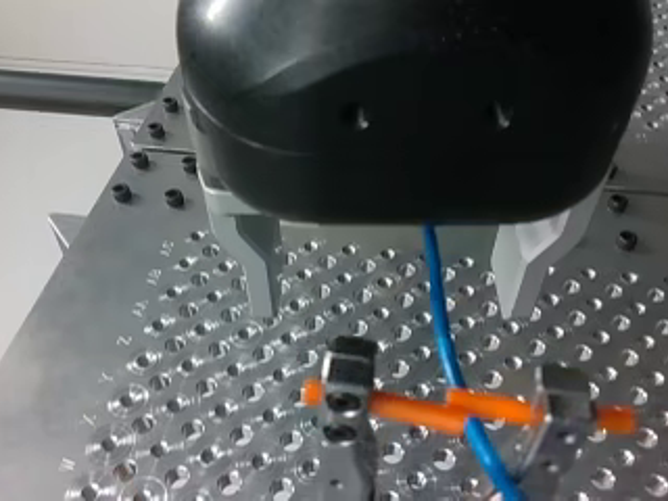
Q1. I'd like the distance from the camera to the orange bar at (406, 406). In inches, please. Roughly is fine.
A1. ~3 inches

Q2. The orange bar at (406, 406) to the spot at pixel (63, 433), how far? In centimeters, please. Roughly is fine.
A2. ~22 centimeters

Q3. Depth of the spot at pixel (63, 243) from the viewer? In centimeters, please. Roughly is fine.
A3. ~36 centimeters

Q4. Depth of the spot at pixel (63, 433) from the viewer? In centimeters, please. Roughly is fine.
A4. ~25 centimeters

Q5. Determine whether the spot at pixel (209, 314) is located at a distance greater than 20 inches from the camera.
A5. Nope

